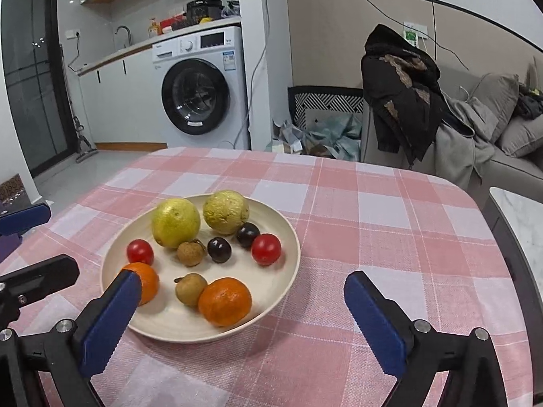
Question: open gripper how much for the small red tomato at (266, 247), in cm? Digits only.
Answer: 3.0

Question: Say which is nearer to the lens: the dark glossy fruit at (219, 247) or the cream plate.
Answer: cream plate

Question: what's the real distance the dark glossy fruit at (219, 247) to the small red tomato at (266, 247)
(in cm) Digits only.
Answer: 4.5

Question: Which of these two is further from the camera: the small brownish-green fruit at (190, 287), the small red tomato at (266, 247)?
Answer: small red tomato

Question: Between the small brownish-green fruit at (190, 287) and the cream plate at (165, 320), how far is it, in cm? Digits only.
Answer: 3.9

